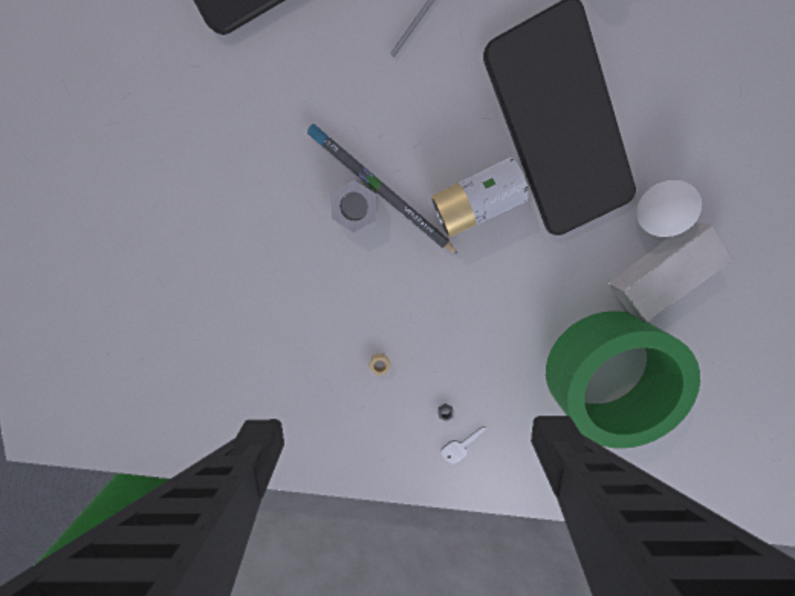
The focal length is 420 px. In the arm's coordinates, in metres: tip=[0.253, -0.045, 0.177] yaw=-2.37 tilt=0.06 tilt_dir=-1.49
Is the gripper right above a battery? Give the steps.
Battery: pixel (480, 196)
Going straight down, the gripper lands at: (392, 252)
Error right in the picture ≈ 0.061 m
Error up in the picture ≈ 0.043 m
Picture right, in the arm's axes = (cos(yaw), sin(yaw)) = (cos(-2.37), sin(-2.37)) = (-0.717, -0.697)
Picture up, in the arm's axes = (-sin(yaw), cos(yaw)) = (0.697, -0.717)
Move = error right · picture right + error up · picture up = 0.061 · (-0.717, -0.697) + 0.043 · (0.697, -0.717) = (-0.014, -0.073) m
Goal = tip + move = (0.253, -0.045) + (-0.014, -0.073) = (0.239, -0.118) m
Distance to move = √((-0.014)² + (-0.073)²) = 0.074 m
Lined up (within 0.02 m)? 0.074 ≥ 0.02, so no
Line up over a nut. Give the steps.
Nut: pixel (338, 205)
Going straight down, the gripper lands at: (392, 252)
Error right in the picture ≈ -0.038 m
Error up in the picture ≈ 0.038 m
Picture right, in the arm's axes = (cos(yaw), sin(yaw)) = (cos(-2.37), sin(-2.37)) = (-0.717, -0.697)
Picture up, in the arm's axes = (-sin(yaw), cos(yaw)) = (0.697, -0.717)
Move = error right · picture right + error up · picture up = -0.038 · (-0.717, -0.697) + 0.038 · (0.697, -0.717) = (0.054, -0.001) m
Goal = tip + move = (0.253, -0.045) + (0.054, -0.001) = (0.307, -0.046) m
Distance to move = √(0.054² + (-0.001)²) = 0.054 m
Lined up before moving (within 0.02 m)? 0.054 ≥ 0.02, so no
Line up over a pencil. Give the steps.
Pencil: pixel (379, 187)
Going straight down, the gripper lands at: (392, 252)
Error right in the picture ≈ -0.008 m
Error up in the picture ≈ 0.049 m
Picture right, in the arm's axes = (cos(yaw), sin(yaw)) = (cos(-2.37), sin(-2.37)) = (-0.717, -0.697)
Picture up, in the arm's axes = (-sin(yaw), cos(yaw)) = (0.697, -0.717)
Move = error right · picture right + error up · picture up = -0.008 · (-0.717, -0.697) + 0.049 · (0.697, -0.717) = (0.040, -0.030) m
Goal = tip + move = (0.253, -0.045) + (0.040, -0.030) = (0.293, -0.075) m
Distance to move = √(0.040² + (-0.030)²) = 0.050 m
Lined up before moving (within 0.02 m)? 0.050 ≥ 0.02, so no
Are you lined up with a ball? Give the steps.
Ball: pixel (668, 208)
Going straight down, the gripper lands at: (392, 252)
Error right in the picture ≈ 0.191 m
Error up in the picture ≈ 0.031 m
Picture right, in the arm's axes = (cos(yaw), sin(yaw)) = (cos(-2.37), sin(-2.37)) = (-0.717, -0.697)
Picture up, in the arm's axes = (-sin(yaw), cos(yaw)) = (0.697, -0.717)
Move = error right · picture right + error up · picture up = 0.191 · (-0.717, -0.697) + 0.031 · (0.697, -0.717) = (-0.115, -0.155) m
Goal = tip + move = (0.253, -0.045) + (-0.115, -0.155) = (0.138, -0.200) m
Distance to move = √((-0.115)² + (-0.155)²) = 0.193 m
Lined up (within 0.02 m)? 0.193 ≥ 0.02, so no
